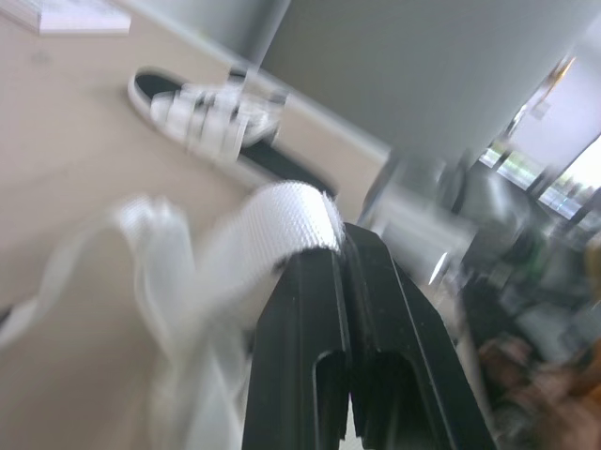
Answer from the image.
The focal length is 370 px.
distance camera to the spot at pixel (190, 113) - 0.385 metres.
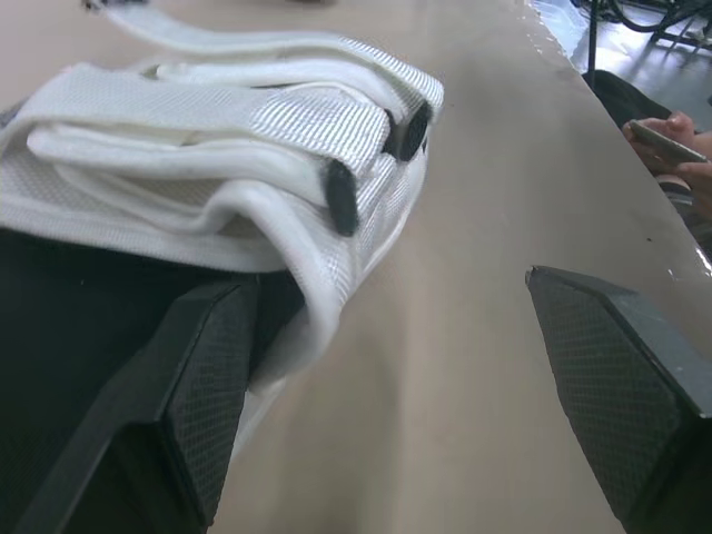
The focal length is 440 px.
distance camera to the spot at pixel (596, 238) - 0.204 metres.
